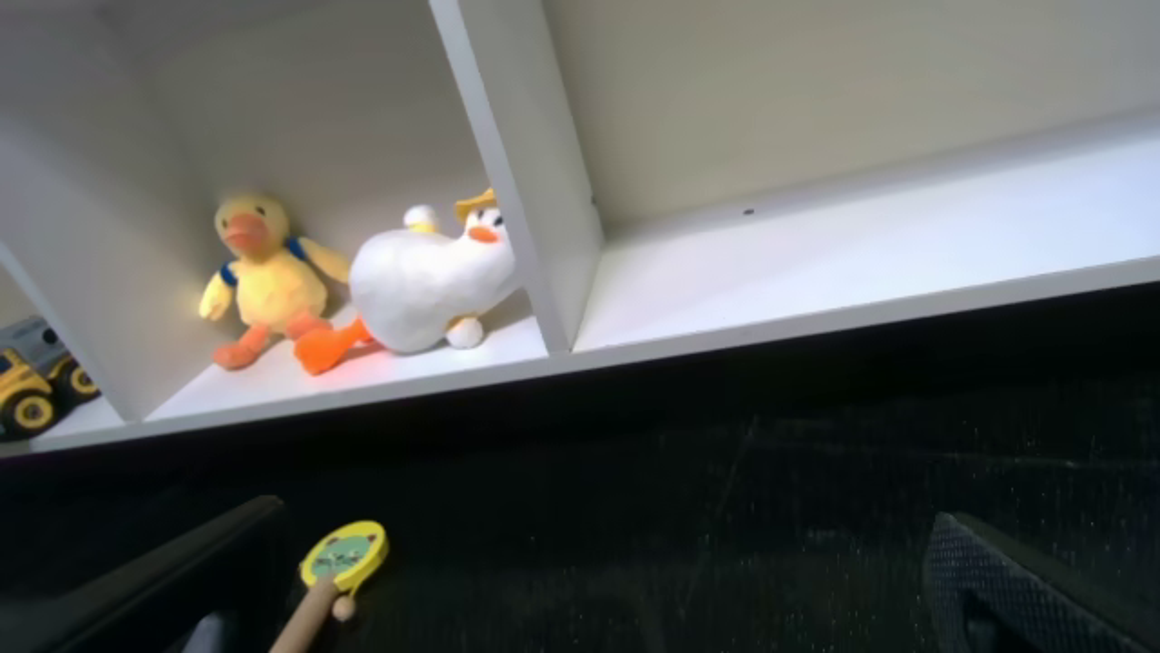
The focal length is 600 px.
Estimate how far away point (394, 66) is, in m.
0.417
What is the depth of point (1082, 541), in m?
0.243
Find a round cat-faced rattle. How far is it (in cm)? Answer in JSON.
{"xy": [345, 559], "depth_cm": 33.6}
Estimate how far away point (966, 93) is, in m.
0.407
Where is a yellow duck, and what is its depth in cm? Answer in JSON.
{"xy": [272, 274], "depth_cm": 45.1}
